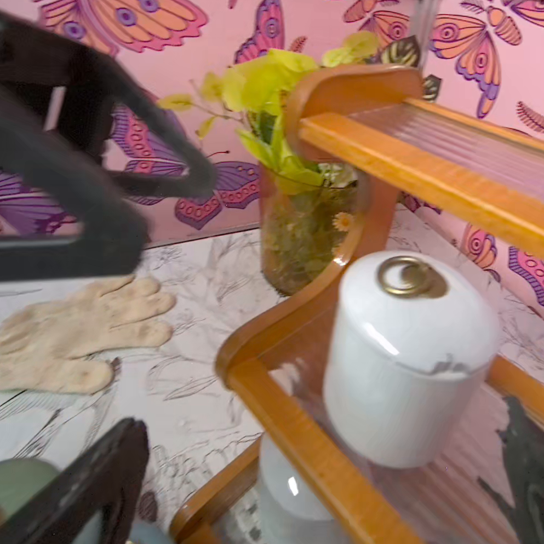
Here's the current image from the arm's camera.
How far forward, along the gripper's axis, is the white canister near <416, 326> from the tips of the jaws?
Approximately 0.057 meters.
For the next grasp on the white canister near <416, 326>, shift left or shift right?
Right for the white canister near <416, 326>.
